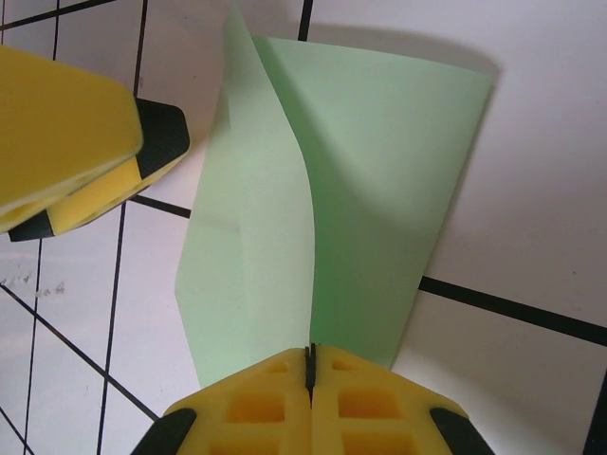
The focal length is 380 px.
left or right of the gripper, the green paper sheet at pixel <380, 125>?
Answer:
right
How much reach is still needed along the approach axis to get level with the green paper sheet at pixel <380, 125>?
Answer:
4.2 cm
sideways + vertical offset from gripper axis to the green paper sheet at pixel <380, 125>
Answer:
right: 2.0 cm and up: 5.2 cm
